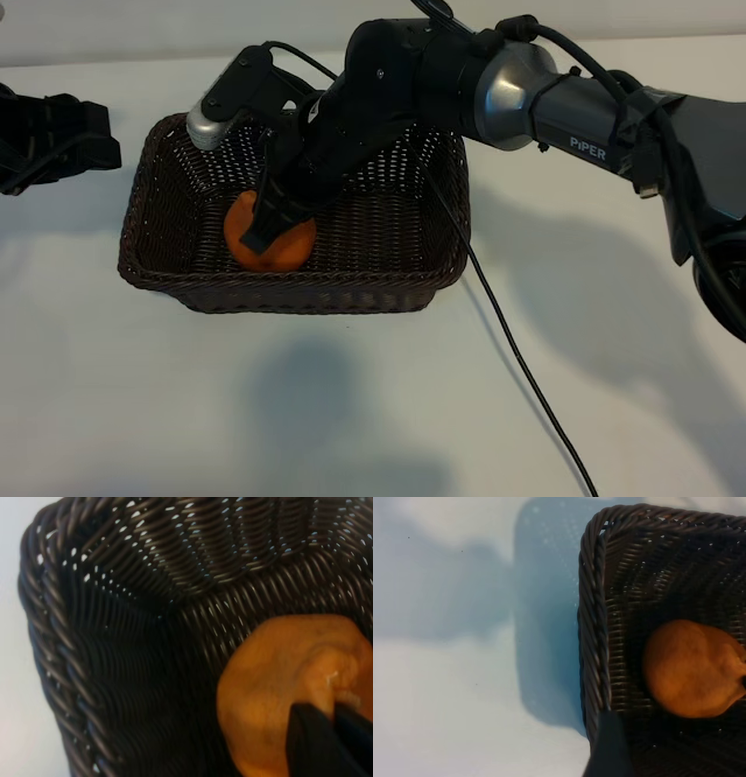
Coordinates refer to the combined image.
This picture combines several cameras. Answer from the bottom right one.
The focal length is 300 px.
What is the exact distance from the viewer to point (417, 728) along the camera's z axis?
0.235m

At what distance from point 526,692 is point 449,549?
142 mm

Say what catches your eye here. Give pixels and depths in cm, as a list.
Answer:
- orange [691,668]: 23.6 cm

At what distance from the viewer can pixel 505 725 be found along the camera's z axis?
25.4 centimetres

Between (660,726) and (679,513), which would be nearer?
(679,513)

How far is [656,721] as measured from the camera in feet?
0.920

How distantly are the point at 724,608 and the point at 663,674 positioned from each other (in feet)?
0.400

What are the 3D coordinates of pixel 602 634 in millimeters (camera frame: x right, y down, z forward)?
(25, 3, 190)

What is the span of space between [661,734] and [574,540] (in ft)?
0.665

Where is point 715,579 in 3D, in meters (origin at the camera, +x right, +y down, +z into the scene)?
(0.143, -0.048, 0.286)

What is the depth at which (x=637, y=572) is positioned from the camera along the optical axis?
0.265 meters

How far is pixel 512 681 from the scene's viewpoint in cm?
26.2

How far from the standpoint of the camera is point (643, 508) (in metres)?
0.208

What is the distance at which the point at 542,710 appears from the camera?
0.870 ft

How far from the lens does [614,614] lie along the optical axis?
0.284 metres

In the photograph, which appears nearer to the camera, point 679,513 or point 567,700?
point 679,513

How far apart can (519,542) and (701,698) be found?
8.14 inches
